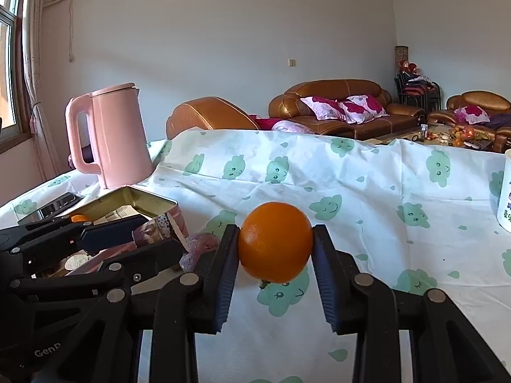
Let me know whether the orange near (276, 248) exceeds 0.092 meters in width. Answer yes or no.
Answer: No
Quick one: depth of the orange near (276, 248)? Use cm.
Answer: 10.1
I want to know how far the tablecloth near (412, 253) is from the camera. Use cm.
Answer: 22.2
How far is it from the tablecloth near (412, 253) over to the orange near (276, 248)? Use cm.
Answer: 19.7
